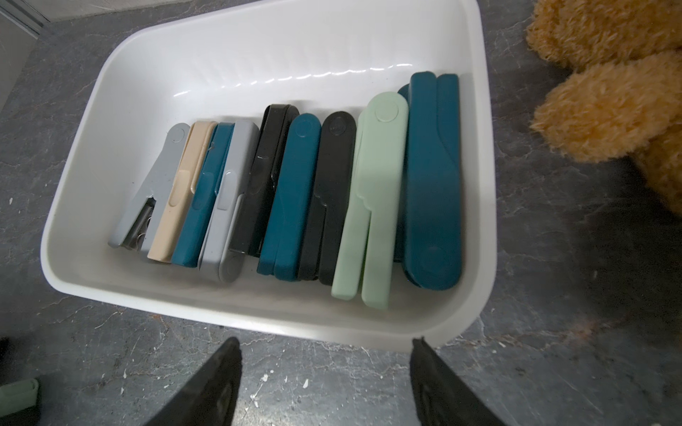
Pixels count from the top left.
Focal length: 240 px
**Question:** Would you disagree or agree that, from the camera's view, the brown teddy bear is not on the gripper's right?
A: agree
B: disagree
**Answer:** B

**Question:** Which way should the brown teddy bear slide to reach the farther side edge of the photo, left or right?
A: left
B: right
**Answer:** A

